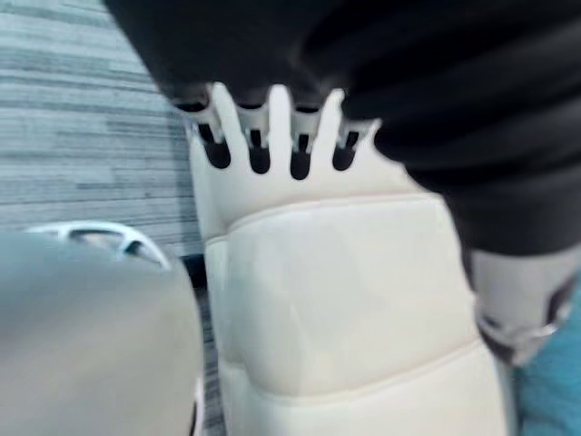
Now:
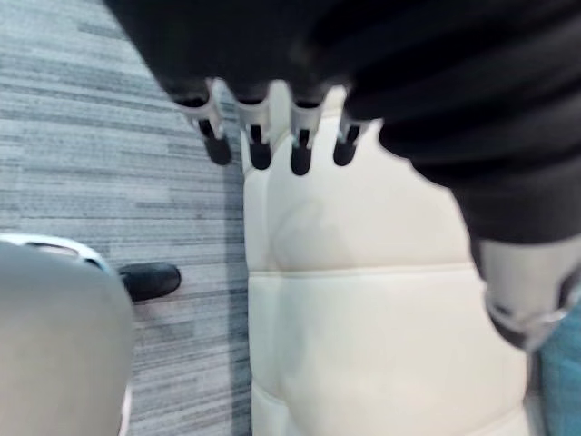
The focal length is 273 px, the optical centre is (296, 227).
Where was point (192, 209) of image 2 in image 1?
[139, 188]
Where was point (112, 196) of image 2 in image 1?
[48, 179]
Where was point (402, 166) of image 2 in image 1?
hidden
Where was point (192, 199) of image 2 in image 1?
[139, 178]
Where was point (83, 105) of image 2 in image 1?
[12, 87]
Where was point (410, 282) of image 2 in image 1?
[342, 217]
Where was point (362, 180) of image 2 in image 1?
[285, 117]
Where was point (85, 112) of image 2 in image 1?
[14, 94]
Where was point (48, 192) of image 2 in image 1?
out of view
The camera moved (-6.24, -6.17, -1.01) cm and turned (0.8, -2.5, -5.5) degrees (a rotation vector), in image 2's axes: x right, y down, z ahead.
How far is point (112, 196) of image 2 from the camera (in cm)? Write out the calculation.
In image 1: (48, 179)
Lens distortion: small
With the camera's turn undone = (48, 179) rotated by (-0.8, 2.5, 5.5) degrees = (75, 163)
Shift in x = 75 - 112 = -37 px
Pixels from centre = 75 - 296 = -221 px
Depth = (focal length * move right - pixels from centre * move ahead) / shift = (273 * (-6.24) - (-221) * (-1.01)) / (-37) = (-1703.52 - 223.21) / (-37) = -1926.73 / (-37) = 52.1 cm
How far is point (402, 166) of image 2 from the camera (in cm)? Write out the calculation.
In image 1: hidden, so can't triangulate
Depth ≈ 30.3 cm
